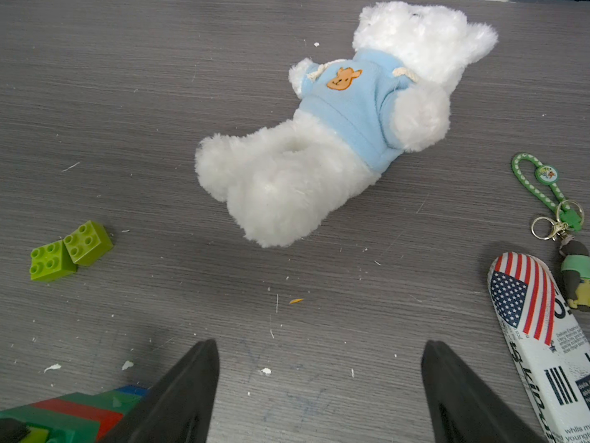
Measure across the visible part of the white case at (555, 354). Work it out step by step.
True span ≈ 6.3 cm
Opposite edges: (518, 373), (587, 339)
Span in pixels = √((587 − 518)² + (373 − 339)²) = 77 px
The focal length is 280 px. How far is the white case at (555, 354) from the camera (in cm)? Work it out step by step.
Depth = focal length × true span ÷ span in pixels = 280 × 6.3 ÷ 77 = 22.9 cm
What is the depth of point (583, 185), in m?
0.313
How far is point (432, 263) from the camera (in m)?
0.291
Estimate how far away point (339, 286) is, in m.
0.289
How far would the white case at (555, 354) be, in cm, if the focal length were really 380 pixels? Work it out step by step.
Depth = focal length × true span ÷ span in pixels = 380 × 6.3 ÷ 77 = 31.1 cm
